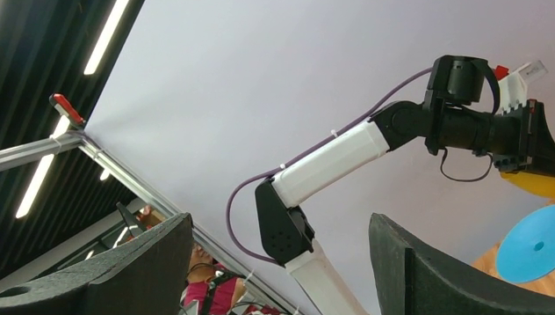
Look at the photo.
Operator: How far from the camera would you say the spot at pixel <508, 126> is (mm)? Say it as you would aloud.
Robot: five hundred thirteen millimetres
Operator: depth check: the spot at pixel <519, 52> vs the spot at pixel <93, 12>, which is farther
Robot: the spot at pixel <93, 12>
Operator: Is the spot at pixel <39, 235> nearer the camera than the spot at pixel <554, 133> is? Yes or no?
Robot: no
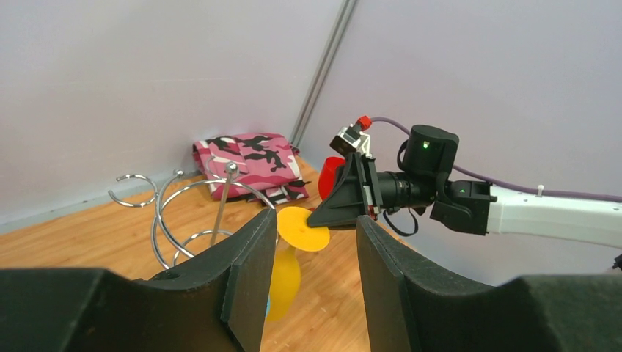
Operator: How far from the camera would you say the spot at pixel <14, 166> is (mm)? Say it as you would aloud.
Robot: four hundred eighty-five millimetres
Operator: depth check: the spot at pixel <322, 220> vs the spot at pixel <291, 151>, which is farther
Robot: the spot at pixel <291, 151>
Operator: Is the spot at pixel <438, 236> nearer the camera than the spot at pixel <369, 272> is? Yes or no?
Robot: no
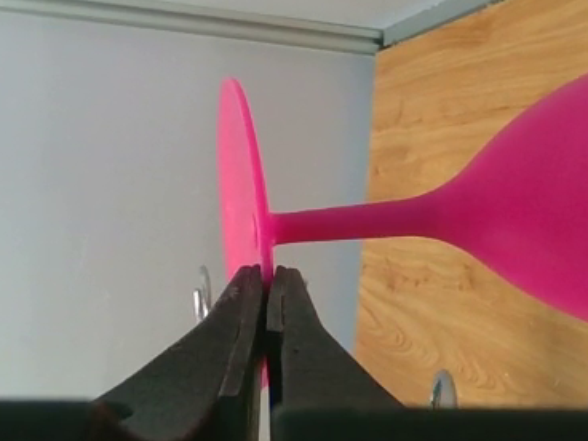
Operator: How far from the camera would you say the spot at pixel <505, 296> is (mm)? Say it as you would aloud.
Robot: five hundred fifty-five millimetres
